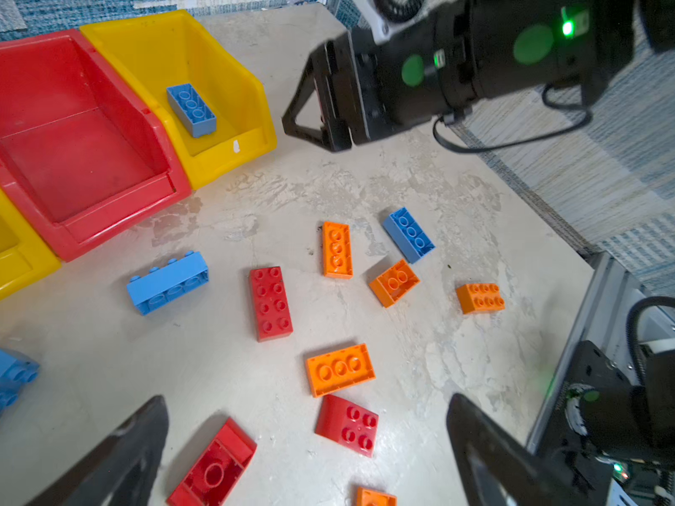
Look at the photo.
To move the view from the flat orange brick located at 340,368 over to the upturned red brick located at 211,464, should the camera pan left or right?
left

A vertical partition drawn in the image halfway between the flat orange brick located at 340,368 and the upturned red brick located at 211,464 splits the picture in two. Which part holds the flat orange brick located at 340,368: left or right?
right

